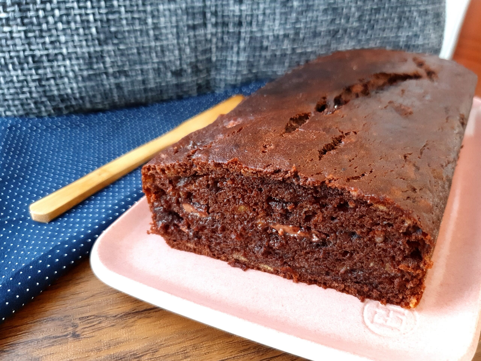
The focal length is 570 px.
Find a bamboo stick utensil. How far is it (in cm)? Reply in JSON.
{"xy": [121, 164], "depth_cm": 27.9}
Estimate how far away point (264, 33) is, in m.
0.346
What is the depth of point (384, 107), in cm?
24.5
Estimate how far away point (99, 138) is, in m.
0.310
